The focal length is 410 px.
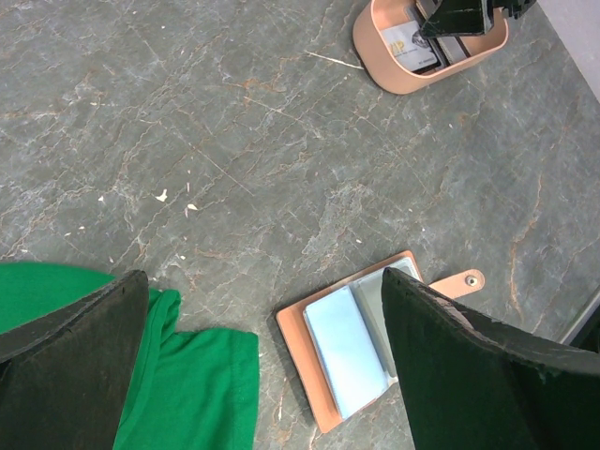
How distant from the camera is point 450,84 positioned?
0.487 m

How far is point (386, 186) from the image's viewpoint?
41.7 cm

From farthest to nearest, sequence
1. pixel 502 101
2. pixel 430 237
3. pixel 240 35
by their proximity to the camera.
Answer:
pixel 502 101, pixel 430 237, pixel 240 35

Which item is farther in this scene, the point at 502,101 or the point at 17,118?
the point at 502,101

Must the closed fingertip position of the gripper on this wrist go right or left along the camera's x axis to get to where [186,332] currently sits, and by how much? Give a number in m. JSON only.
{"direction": "left", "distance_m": 0.074}

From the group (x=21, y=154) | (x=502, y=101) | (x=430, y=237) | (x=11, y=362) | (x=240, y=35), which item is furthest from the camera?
(x=502, y=101)

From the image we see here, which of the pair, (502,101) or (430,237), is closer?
(430,237)

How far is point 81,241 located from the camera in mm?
288

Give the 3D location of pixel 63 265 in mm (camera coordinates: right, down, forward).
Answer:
(-167, 29, 272)

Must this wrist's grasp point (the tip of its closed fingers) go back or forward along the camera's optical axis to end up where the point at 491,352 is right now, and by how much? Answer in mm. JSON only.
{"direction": "back", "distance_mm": 70}

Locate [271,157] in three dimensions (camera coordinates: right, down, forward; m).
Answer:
(-0.027, -0.061, 0.368)

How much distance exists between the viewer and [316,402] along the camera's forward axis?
32.6cm

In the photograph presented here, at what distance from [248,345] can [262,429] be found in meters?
0.069

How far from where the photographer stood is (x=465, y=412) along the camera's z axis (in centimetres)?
8.8

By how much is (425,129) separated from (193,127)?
25.5cm

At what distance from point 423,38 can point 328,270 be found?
0.963 feet

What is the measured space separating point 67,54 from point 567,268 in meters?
0.574

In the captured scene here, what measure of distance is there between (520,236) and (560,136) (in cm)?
17.0

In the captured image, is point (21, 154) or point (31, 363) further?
point (21, 154)

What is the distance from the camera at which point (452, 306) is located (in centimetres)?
10.6

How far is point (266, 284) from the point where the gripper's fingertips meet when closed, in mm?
197

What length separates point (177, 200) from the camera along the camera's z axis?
1.064 ft

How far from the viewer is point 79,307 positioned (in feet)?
0.324

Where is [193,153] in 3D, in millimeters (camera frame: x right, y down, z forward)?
(-91, -61, 338)

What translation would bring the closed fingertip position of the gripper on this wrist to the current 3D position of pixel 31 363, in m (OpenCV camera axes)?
(-0.036, 0.007, -0.078)

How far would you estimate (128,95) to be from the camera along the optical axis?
32.5 cm

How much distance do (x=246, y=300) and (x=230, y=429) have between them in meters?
0.097
